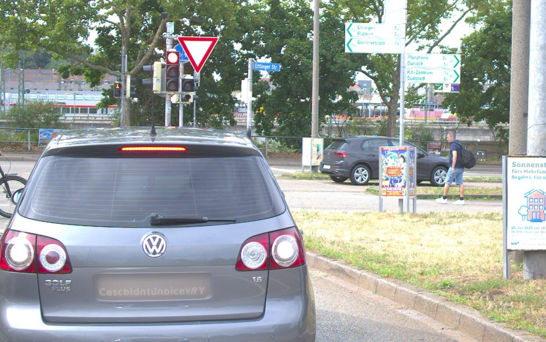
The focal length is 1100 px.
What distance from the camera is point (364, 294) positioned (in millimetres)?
10630

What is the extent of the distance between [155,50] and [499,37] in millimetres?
15314

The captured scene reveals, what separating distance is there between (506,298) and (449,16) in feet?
124

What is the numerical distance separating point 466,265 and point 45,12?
36.2m

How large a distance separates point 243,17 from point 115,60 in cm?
734

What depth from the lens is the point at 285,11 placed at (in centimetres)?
4741

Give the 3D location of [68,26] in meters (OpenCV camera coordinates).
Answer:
(-7.84, -5.49, 42.26)

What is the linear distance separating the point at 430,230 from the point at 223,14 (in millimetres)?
27740

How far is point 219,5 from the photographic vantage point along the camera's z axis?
43.2 metres

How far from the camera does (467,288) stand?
974 centimetres

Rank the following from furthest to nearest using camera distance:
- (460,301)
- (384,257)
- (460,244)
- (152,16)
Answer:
(152,16), (460,244), (384,257), (460,301)

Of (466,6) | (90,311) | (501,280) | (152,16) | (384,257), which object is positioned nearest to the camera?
(90,311)

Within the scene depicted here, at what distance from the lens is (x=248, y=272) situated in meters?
5.45

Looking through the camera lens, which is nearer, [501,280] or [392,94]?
[501,280]

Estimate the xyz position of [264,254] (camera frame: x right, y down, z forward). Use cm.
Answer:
(-4, 41, 548)

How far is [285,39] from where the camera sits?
1810 inches

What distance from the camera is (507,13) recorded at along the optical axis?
49.8 meters

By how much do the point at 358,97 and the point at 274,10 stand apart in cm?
521

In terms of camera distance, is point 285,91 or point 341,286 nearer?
point 341,286

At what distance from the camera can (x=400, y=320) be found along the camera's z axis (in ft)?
30.0

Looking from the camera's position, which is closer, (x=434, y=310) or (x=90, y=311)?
(x=90, y=311)

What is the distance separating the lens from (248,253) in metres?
5.40

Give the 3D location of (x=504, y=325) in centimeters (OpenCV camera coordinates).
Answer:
(171, 112, 812)
